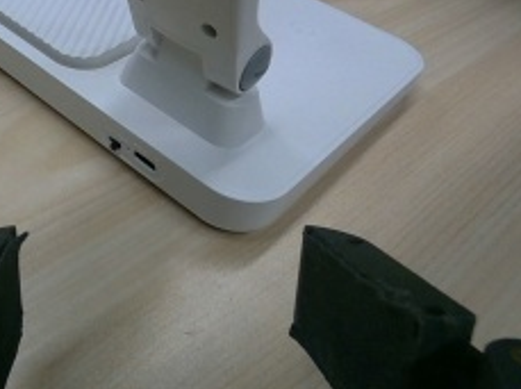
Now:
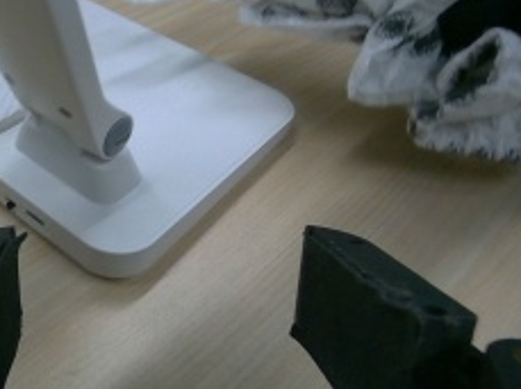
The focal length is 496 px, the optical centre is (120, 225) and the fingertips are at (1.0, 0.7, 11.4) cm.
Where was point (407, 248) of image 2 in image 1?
out of view
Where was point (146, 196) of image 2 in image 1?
[272, 142]
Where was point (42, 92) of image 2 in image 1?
[180, 6]
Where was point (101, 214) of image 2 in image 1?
[223, 159]
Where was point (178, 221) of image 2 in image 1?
[310, 172]
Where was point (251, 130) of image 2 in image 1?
[380, 80]
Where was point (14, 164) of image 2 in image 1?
[120, 100]
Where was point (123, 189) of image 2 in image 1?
[248, 133]
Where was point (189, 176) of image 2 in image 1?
[316, 124]
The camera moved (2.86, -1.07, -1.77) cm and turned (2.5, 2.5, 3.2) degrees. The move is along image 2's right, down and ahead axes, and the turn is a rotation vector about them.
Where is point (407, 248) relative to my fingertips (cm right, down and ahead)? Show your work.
In image 1: out of view, so can't triangulate
Depth ≈ 18.1 cm
Right of the camera = (x - centre x) · depth / focal length = (407 - 120) · 18.1 / 496 = 10.5 cm
Down from the camera = (y - centre y) · depth / focal length = (248 - 225) · 18.1 / 496 = 0.8 cm
Offset = (right, down, depth) - fingertips = (10.5, 0.8, 18.1) - (1.0, 0.7, 11.4) = (9.5, 0.1, 6.7) cm
Between the fingers? no
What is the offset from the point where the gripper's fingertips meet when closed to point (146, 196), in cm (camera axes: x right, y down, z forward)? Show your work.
In image 1: (272, 142)
Lens distortion: small
With the camera's turn undone = (272, 142) rotated by (-2.5, -2.5, -3.2) degrees = (244, 157)
Parallax in x = 244 - 146 = 98 px
Pixels from centre = 244 - 120 = 124 px
Depth = (focal length · move right - pixels from centre · move ahead) / parallax = (496 · 2.86 - 124 · (-1.77)) / 98 = (1418.56 - (-219.48)) / 98 = 1638.04 / 98 = 16.7 cm
Right of the camera = (x - centre x) · depth / focal length = (146 - 120) · 16.7 / 496 = 0.9 cm
Down from the camera = (y - centre y) · depth / focal length = (196 - 225) · 16.7 / 496 = -1.0 cm
Offset = (right, down, depth) - fingertips = (0.9, -1.0, 16.7) - (1.0, 0.7, 11.4) = (-0.1, -1.7, 5.3) cm
Between the fingers? no
